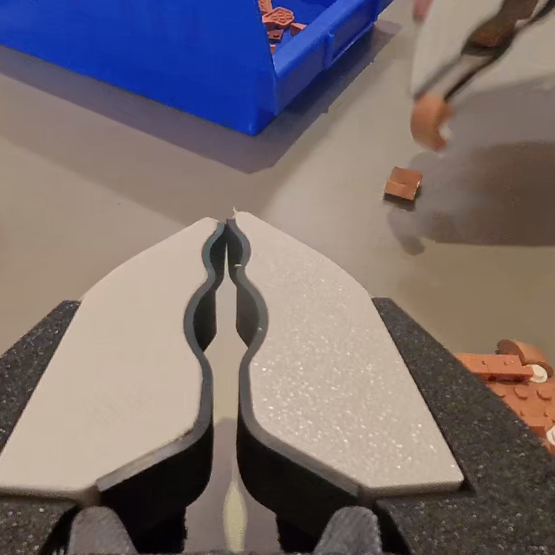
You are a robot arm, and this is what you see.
(1) The desk @ (149, 166) or point (73, 79), farther from camera?
Solution: Point (73, 79), I'd say.
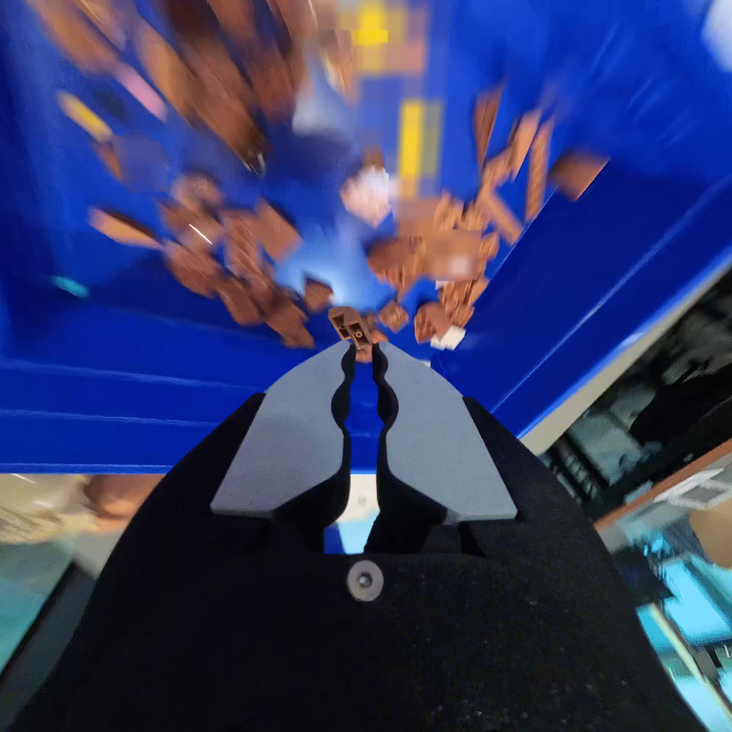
(2) Point (651, 526) or the small brown brick @ (348, 323), farther from camera?
Solution: Point (651, 526), I'd say.
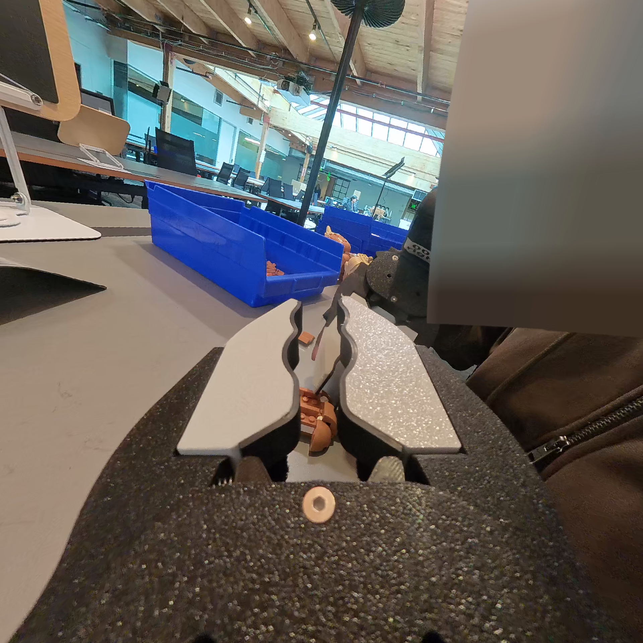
(3) Point (182, 169) or the monitor stand @ (42, 226), farther from camera?
Solution: Point (182, 169), I'd say.
